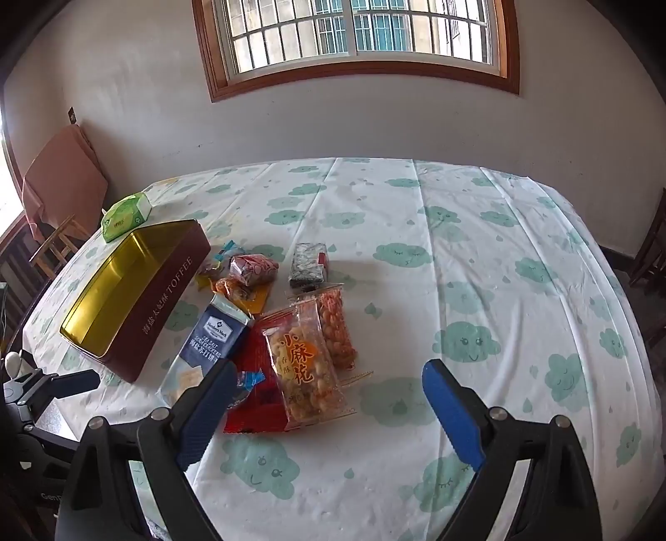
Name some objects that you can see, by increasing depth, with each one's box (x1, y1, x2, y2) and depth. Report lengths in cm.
1. blue candy wrapper: [229, 369, 265, 409], 17.2 cm
2. red snack bag: [224, 308, 293, 433], 17.6 cm
3. blue cracker package: [160, 295, 264, 406], 20.5 cm
4. pink wrapped candy: [229, 254, 279, 287], 24.9 cm
5. yellow snack packet: [215, 278, 273, 317], 25.2 cm
6. silver wrapped snack: [289, 243, 328, 288], 26.3 cm
7. green tissue pack: [102, 192, 152, 242], 45.3 cm

